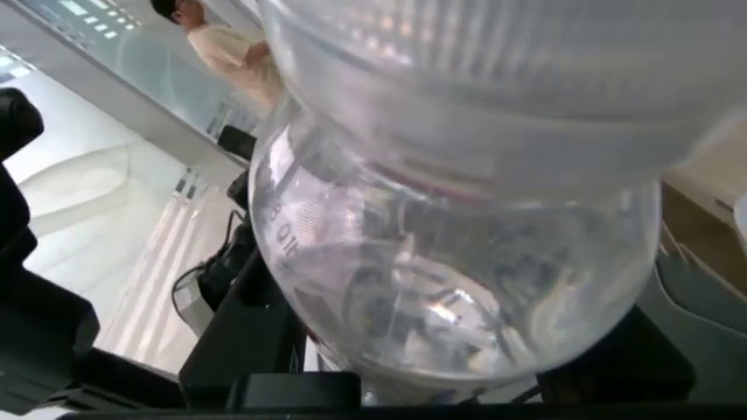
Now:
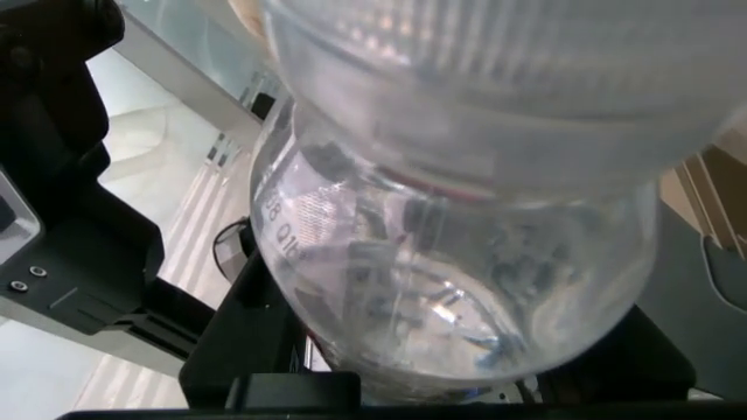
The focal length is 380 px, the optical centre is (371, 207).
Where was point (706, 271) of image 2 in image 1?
[657, 276]
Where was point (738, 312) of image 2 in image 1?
[687, 314]
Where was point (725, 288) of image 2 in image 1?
[674, 292]
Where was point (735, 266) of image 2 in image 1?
[682, 270]
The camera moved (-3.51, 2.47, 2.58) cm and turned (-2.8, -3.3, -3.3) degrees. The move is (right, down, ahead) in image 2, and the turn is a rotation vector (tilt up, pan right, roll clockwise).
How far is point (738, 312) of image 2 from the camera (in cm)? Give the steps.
In image 1: (687, 314)
Lens distortion: small
Corrected for the turn = (687, 314) rotated by (2.8, 3.3, 3.3) degrees = (714, 318)
Parallax in x = 714 - 738 = -24 px
Pixels from centre = 714 - 371 = 343 px
Depth = (focal length * move right - pixels from centre * move ahead) / parallax = (380 * (-3.51) - 343 * 2.58) / (-24) = (-1333.8 - 884.94) / (-24) = -2218.74 / (-24) = 92.4 cm
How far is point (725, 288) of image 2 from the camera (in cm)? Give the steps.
In image 1: (674, 292)
Lens distortion: small
Corrected for the turn = (674, 292) rotated by (2.8, 3.3, 3.3) degrees = (703, 295)
Parallax in x = 703 - 725 = -22 px
Pixels from centre = 703 - 371 = 332 px
Depth = (focal length * move right - pixels from centre * move ahead) / parallax = (380 * (-3.51) - 332 * 2.58) / (-22) = (-1333.8 - 856.56) / (-22) = -2190.36 / (-22) = 99.6 cm
